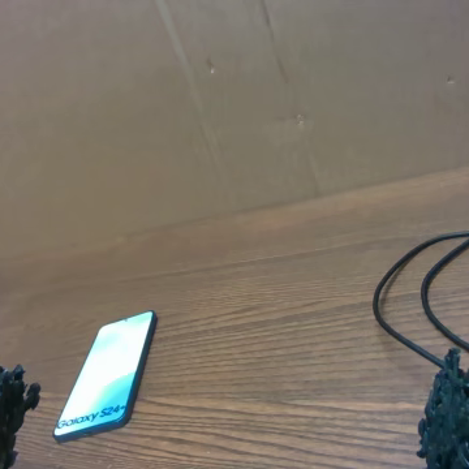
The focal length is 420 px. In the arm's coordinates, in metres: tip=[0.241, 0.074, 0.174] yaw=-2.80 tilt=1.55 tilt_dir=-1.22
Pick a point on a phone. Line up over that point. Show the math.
Phone: at (97, 411)
Spot straight below the gripper: below the image
Offset right in the image ≈ -0.197 m
Offset up in the image ≈ 0.203 m
Image right, in the arm's axes = (cos(yaw), sin(yaw)) = (cos(-2.80), sin(-2.80)) = (-0.942, -0.335)
Image up, in the arm's axes = (-sin(yaw), cos(yaw)) = (0.335, -0.942)
Move = offset right · image right + offset up · image up = -0.197 · (-0.942, -0.335) + 0.203 · (0.335, -0.942) = (0.254, -0.125) m
New position = tip + move = (0.241, 0.074) + (0.254, -0.125) = (0.495, -0.051) m
Length of the move = √(0.254² + (-0.125)²) = 0.283 m
Lined up before moving (within 0.02 m)? 0.283 ≥ 0.02, so no
